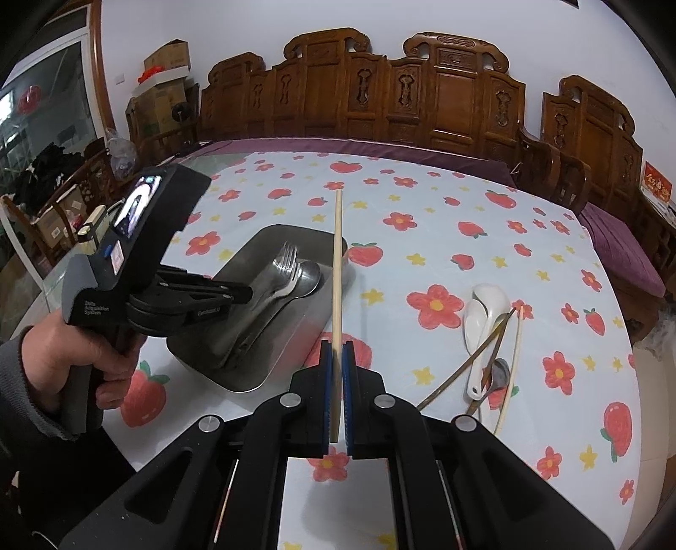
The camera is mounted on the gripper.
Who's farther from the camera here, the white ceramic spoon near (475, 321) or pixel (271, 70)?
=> Pixel (271, 70).
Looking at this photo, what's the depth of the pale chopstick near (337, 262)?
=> 6.4 inches.
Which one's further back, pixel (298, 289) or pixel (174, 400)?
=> Pixel (298, 289).
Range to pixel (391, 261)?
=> 13.7 inches.
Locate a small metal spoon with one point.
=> (500, 372)
